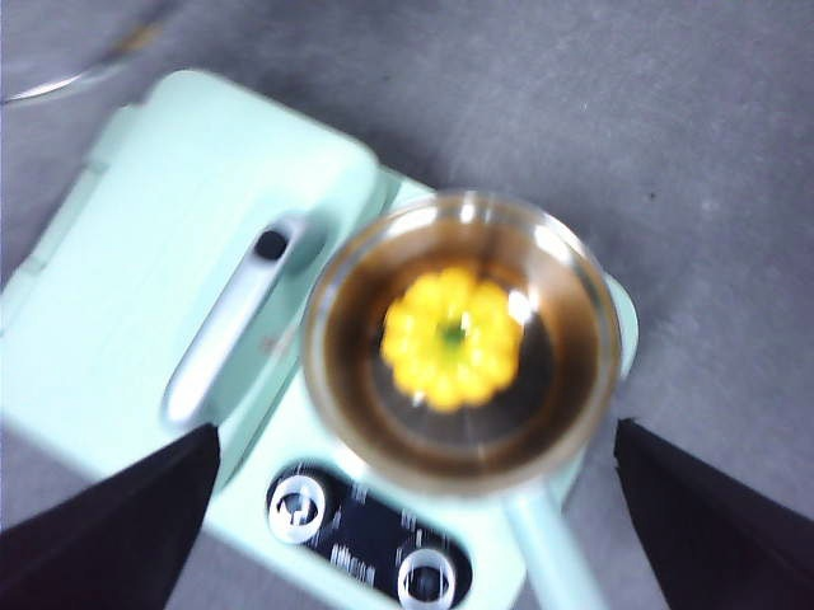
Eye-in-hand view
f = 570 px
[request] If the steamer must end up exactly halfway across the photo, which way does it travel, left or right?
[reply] left
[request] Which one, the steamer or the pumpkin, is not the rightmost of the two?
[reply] the pumpkin
